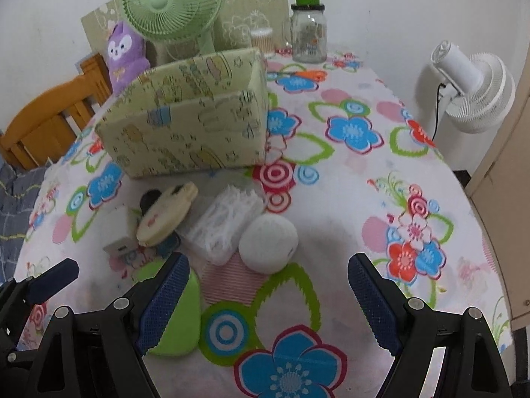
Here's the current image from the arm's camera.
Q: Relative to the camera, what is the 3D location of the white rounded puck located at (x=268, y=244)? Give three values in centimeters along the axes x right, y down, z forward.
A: (0.1, 4.2, 19.0)
